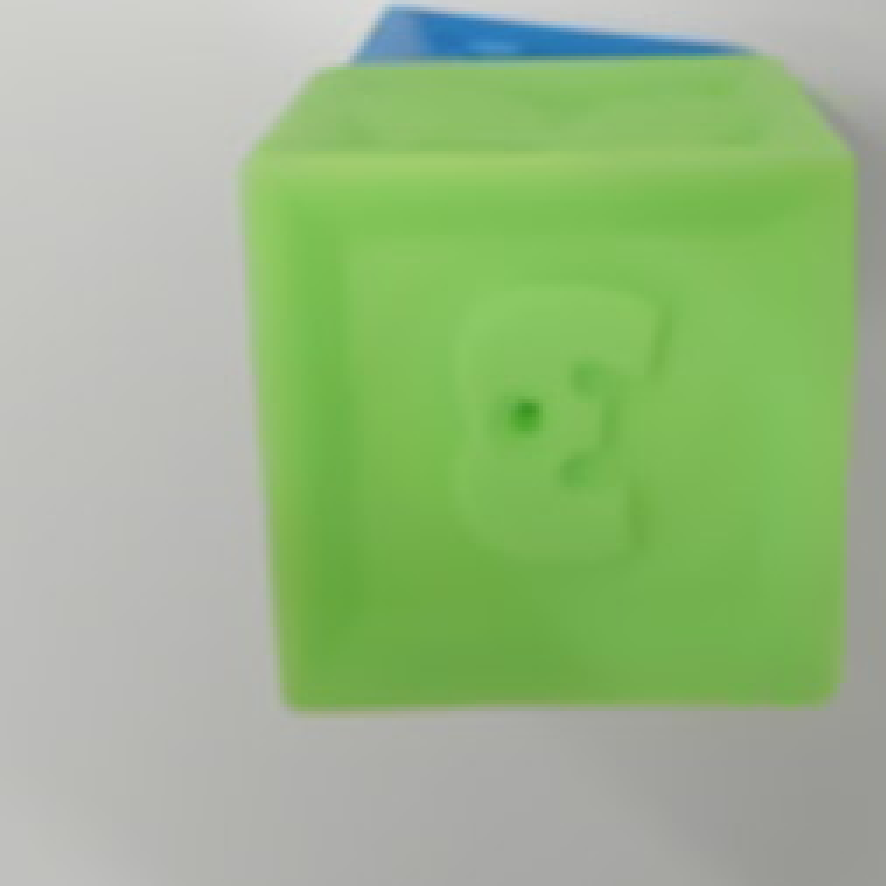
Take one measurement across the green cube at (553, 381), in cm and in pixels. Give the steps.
Physical span ≈ 5.4 cm
Endpoints: (262, 384), (850, 378)
Span in pixels = sqrt((850 - 262)^2 + (384 - 378)^2) = 588 px
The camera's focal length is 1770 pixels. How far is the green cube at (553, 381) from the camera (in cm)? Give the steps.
Distance from the camera = focal length * physical span / span in pixels = 1770 * 5.4 / 588 = 16.3 cm
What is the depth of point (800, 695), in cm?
17.3
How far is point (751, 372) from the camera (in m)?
0.17
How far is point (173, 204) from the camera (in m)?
0.26
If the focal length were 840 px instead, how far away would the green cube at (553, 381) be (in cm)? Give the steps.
Distance from the camera = focal length * physical span / span in pixels = 840 * 5.4 / 588 = 7.7 cm
